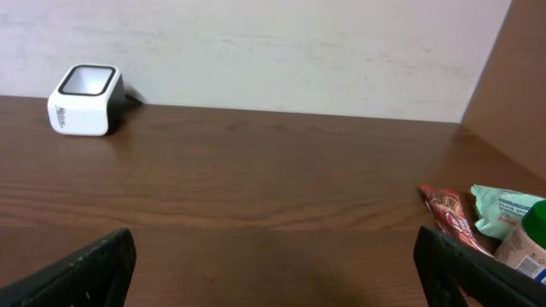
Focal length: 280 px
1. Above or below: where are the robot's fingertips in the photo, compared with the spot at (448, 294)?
Above.
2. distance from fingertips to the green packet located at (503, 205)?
About 39 centimeters.
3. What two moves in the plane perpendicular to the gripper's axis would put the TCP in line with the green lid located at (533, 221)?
26 centimeters right, 10 centimeters down.
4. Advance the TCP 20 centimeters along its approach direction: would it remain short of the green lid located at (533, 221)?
No.
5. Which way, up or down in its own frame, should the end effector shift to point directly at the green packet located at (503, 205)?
Down.
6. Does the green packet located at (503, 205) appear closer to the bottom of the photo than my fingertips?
No.
